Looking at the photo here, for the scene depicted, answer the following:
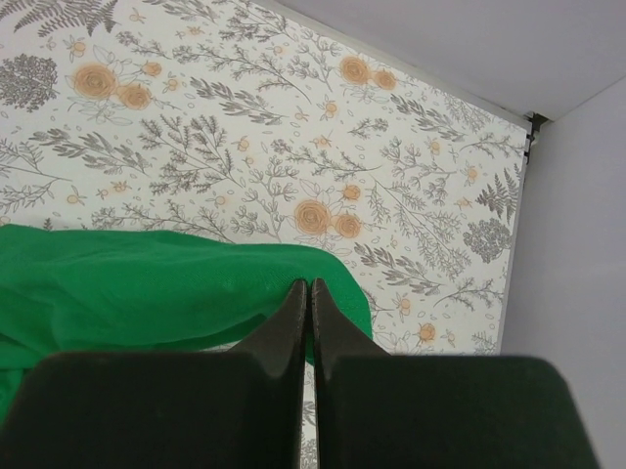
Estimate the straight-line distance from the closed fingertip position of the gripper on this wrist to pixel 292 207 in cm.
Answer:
26.4

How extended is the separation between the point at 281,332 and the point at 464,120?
0.487 meters

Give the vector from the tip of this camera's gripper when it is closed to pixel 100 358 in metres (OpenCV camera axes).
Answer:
(-0.018, -0.008, -0.115)

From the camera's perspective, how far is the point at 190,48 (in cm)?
42.2

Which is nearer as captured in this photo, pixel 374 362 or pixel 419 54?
pixel 374 362

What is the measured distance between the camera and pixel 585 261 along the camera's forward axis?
1.327 feet

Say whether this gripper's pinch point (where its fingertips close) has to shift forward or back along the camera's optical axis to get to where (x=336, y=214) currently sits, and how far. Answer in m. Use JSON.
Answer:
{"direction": "forward", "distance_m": 0.269}

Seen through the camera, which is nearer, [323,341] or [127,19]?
[323,341]

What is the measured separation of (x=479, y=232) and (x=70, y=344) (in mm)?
423

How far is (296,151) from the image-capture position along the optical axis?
0.424 meters

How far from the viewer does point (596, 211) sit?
0.417 m

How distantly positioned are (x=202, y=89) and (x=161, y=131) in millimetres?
67

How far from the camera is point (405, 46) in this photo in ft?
1.610

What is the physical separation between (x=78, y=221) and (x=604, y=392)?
0.499 meters

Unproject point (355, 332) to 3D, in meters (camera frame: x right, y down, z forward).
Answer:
(0.010, 0.022, 0.092)

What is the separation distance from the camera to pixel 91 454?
0.029m

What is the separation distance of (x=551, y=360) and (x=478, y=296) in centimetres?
9.4

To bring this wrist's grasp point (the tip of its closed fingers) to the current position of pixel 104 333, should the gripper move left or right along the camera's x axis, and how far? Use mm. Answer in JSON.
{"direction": "left", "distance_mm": 105}

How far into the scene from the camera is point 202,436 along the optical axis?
0.030 m

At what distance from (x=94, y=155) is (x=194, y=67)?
0.143 meters

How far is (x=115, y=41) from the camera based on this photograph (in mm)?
403

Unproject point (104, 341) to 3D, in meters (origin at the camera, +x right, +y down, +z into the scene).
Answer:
(-0.106, 0.052, 0.193)

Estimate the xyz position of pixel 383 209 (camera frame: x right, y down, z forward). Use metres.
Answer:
(0.080, -0.033, 0.434)

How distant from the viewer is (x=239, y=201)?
0.394 meters

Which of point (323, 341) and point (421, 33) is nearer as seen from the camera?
point (323, 341)

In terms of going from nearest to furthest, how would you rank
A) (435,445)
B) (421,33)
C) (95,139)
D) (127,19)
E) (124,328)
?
1. (435,445)
2. (124,328)
3. (95,139)
4. (127,19)
5. (421,33)

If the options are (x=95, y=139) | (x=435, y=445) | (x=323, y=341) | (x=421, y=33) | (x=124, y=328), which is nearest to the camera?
(x=435, y=445)
